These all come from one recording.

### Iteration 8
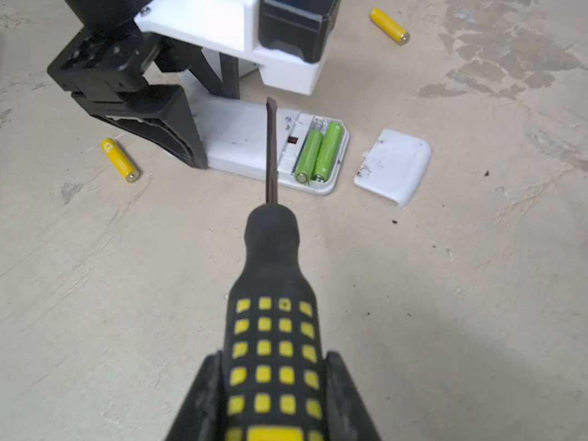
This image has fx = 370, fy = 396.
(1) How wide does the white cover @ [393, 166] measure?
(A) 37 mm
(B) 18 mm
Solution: A

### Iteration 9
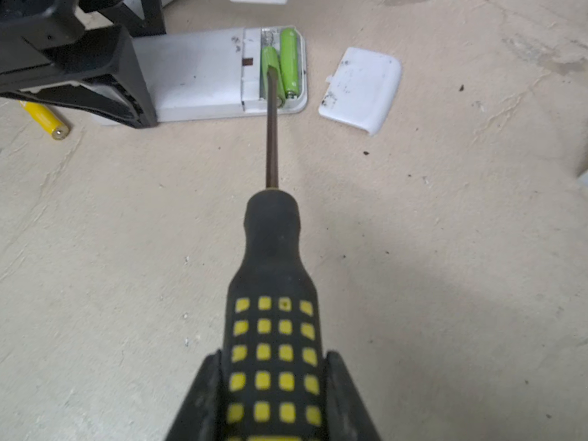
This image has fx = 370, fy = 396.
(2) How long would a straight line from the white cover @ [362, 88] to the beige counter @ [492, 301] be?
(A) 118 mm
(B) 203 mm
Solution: A
